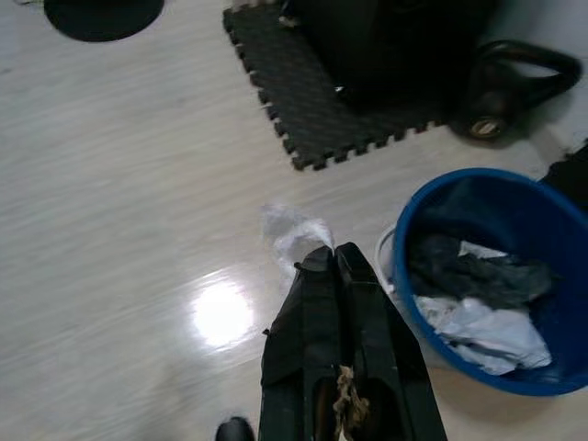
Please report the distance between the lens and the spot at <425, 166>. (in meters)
about 0.877 meters
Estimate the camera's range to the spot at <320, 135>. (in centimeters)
about 89.1 centimeters
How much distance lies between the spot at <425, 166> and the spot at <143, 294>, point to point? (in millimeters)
about 690 millimeters
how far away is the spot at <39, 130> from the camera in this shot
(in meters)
about 0.916 meters
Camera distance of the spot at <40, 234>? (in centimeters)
about 82.5 centimeters
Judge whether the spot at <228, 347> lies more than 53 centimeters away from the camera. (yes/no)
yes
